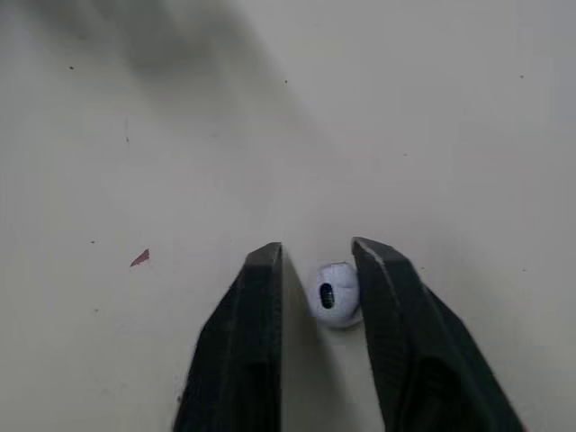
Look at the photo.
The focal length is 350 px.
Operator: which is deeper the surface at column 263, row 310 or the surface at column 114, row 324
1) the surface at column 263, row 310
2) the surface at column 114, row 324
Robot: 2) the surface at column 114, row 324
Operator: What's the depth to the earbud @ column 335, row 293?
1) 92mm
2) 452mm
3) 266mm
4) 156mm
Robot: 1) 92mm
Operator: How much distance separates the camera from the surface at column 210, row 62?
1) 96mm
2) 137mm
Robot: 2) 137mm
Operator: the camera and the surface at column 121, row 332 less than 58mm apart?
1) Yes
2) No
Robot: 2) No
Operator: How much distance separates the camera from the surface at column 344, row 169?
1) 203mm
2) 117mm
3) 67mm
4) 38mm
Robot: 2) 117mm
